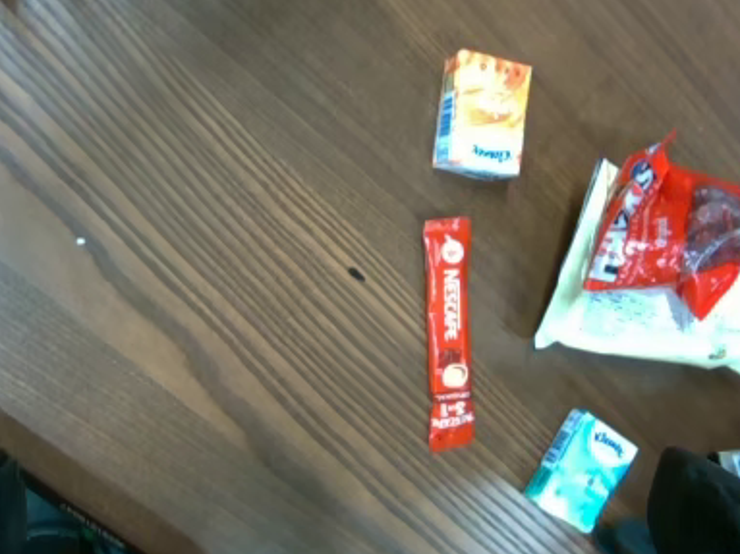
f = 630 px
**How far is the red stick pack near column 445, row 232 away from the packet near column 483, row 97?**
About 8.9 cm.

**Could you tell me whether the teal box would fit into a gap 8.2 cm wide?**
Yes.

